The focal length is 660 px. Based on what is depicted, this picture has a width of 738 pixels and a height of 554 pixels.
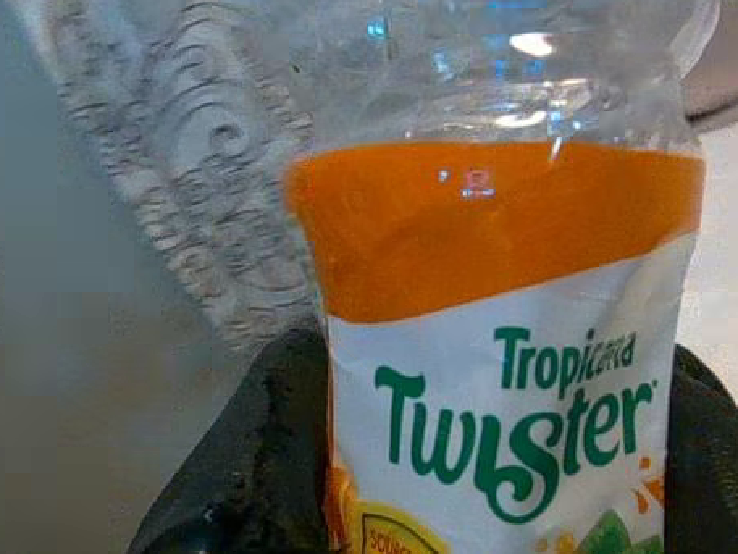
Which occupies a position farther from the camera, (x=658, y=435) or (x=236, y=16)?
(x=236, y=16)

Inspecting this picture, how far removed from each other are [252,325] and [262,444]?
1.382ft

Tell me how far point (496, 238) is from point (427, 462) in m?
0.022

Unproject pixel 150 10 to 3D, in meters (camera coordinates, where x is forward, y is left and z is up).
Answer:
(0.432, 0.138, 0.169)

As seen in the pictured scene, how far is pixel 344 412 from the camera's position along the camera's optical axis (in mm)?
66

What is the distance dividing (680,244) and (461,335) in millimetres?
24

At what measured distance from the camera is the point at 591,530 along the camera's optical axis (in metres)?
0.058

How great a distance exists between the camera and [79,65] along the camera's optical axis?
44.4 cm

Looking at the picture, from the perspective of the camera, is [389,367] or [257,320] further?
[257,320]

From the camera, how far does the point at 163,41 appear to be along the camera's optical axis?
0.436 meters

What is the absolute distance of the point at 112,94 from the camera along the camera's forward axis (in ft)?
1.474

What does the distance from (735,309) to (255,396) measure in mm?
325

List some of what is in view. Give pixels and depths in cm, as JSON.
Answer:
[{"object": "white Tropicana Twister label", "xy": [524, 462], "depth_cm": 5.7}]

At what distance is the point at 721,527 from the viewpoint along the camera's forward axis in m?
0.057

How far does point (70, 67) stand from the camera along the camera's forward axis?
44.3 cm

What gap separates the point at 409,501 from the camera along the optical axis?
0.198 feet

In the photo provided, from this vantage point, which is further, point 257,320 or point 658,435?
point 257,320

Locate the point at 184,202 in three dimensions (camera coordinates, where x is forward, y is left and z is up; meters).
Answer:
(0.466, 0.128, 0.051)
